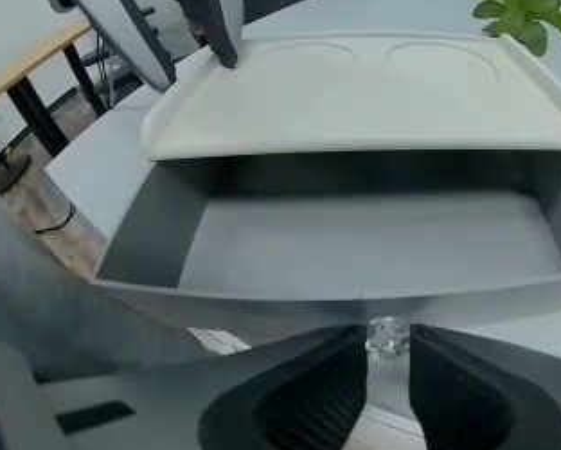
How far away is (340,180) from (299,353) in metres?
0.129

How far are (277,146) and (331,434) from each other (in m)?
0.118

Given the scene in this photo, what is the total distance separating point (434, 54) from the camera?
5.92 inches

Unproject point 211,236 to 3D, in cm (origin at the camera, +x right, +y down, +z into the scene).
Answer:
(-4.5, 0.8, 18.8)

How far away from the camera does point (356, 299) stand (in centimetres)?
10.9

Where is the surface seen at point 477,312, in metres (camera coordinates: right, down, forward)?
(0.088, 0.045, 0.103)

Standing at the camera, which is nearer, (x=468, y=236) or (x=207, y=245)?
(x=468, y=236)

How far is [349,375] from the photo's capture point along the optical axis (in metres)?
0.094

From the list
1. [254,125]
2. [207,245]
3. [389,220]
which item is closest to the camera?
[254,125]

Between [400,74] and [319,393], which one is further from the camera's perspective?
[400,74]

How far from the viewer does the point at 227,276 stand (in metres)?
0.170

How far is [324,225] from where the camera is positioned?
169 millimetres

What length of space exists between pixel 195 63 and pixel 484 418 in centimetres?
23.2

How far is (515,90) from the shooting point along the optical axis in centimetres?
10.9

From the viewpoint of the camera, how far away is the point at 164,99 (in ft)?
0.499

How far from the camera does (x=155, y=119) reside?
14.6cm

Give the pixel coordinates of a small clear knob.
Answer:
(387, 337)

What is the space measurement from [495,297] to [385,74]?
0.142 meters
